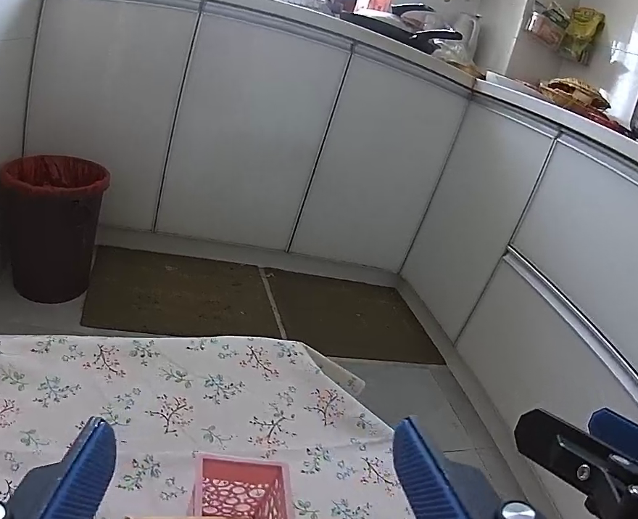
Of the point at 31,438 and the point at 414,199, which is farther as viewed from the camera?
the point at 414,199

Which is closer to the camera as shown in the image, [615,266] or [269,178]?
[615,266]

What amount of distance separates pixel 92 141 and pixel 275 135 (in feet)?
1.591

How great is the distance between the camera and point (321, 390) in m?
0.577

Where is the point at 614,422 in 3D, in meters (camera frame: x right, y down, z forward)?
(0.166, 0.081, 0.193)

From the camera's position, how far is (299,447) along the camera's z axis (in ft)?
1.615

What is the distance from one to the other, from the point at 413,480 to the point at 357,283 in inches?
56.08

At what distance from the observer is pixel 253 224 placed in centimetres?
129.2

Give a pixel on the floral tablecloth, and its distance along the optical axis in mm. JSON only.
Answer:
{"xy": [142, 395], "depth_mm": 468}

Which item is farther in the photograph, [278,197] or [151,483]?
[278,197]

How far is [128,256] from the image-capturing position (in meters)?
1.208

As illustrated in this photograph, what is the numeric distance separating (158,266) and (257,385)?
0.774 m

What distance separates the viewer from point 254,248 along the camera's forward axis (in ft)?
4.408

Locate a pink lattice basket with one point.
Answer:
(240, 518)

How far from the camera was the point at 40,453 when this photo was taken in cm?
35.2

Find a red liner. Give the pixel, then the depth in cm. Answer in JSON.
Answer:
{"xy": [54, 173], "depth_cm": 96.0}

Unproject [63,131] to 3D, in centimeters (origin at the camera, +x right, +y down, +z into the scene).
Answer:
(-64.5, -35.2, 99.1)

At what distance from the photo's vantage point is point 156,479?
0.385 meters

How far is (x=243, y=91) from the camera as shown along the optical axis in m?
1.085

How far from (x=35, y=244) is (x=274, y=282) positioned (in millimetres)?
711
